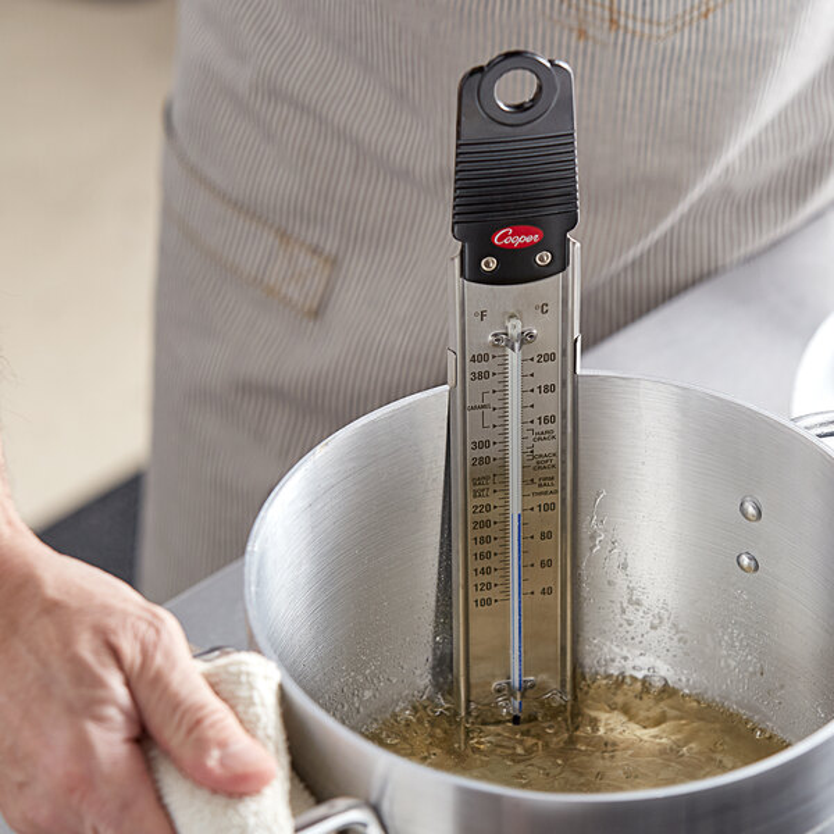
- farther of the red logo plate at (517, 236) and the spot at (788, 3): the spot at (788, 3)
- farther of the spot at (154, 704) and the spot at (630, 679): the spot at (630, 679)
- depth to the spot at (310, 569): 82.2 cm
- viewer distance to the black plastic thermometer handle at (516, 174): 75.5 cm
- Distance (the spot at (310, 569), the red logo plate at (517, 236)): 16.3 cm
